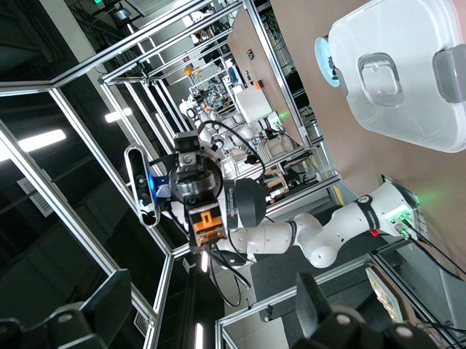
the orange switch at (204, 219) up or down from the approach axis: down
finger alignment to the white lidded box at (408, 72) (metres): right by 0.27, up by 0.18
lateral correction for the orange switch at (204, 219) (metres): left by 0.03
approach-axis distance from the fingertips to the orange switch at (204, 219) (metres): 0.23
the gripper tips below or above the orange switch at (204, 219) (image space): below
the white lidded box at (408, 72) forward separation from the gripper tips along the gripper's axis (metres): 0.26
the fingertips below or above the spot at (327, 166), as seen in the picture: below
